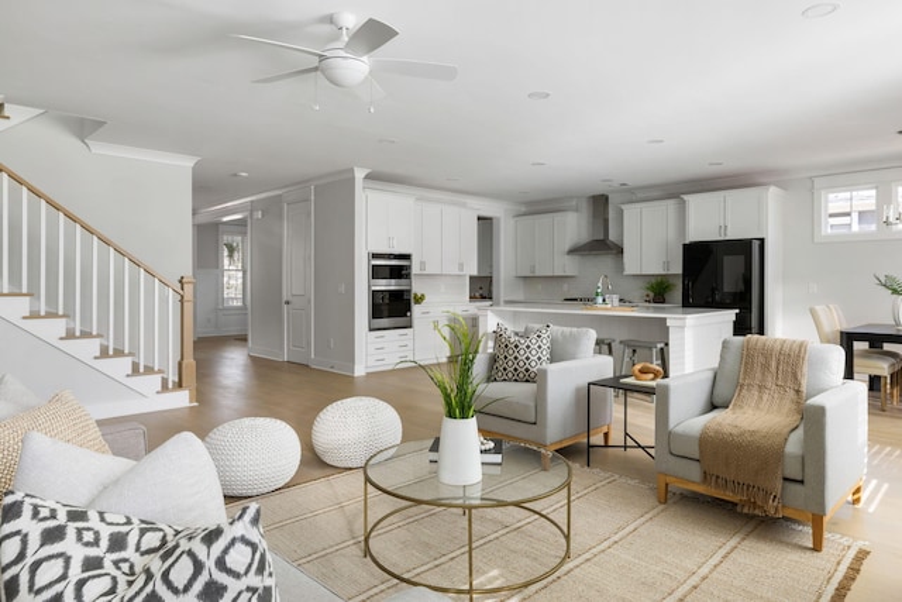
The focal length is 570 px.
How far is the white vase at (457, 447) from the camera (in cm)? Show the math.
Edges: (459, 418), (460, 487)
Actual size ≈ 26.9 cm
Apparent size = √((460 − 459)² + (487 − 418)²) = 69 px
Distance = focal length × actual size ÷ apparent size = 570 × 26.9 ÷ 69 = 222.2 cm
